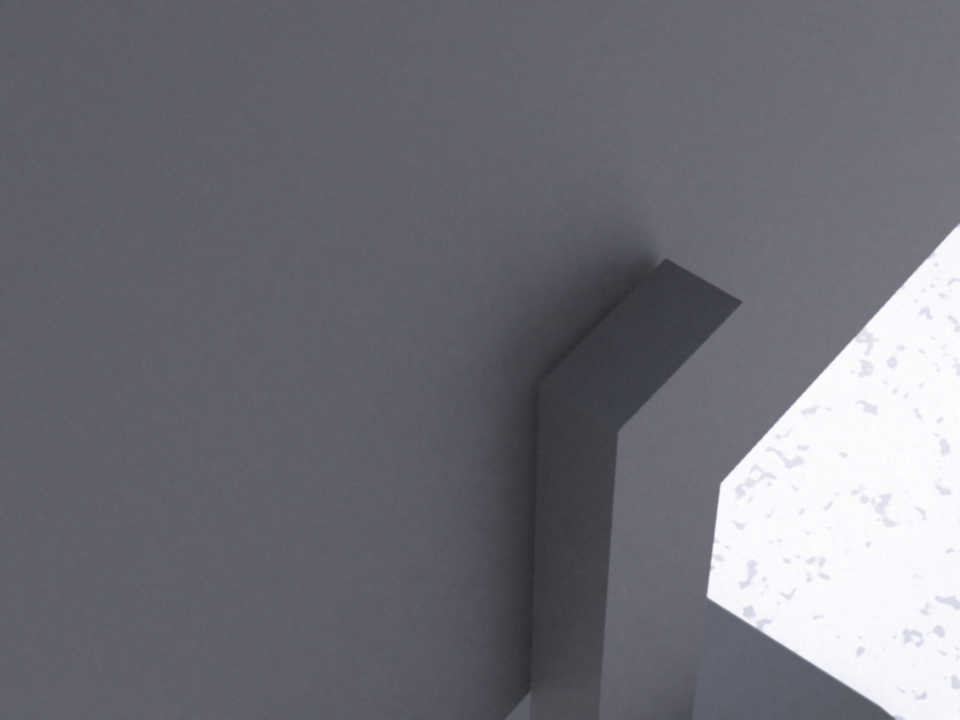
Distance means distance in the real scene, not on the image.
- Report the point-to-point distance between the spot at (389, 130) and the spot at (956, 250).
- 576 mm.
- How far apart, point to point, are the spot at (525, 702) and the spot at (892, 481)?
- 179 mm.
- If you measured from the camera, how much farther would the spot at (892, 481) be than the spot at (389, 130)?
- 456 mm.
- How far away from the viewer does the spot at (525, 702) sit?
- 889 mm.
- Does the spot at (767, 146) appear closer to the camera than the spot at (109, 585) in this picture? True or false?
- False.
- How far off is the spot at (736, 591) from whoever took this picture?
- 932 mm.
- For this image, determine the depth of the spot at (956, 250).
- 1042 mm.
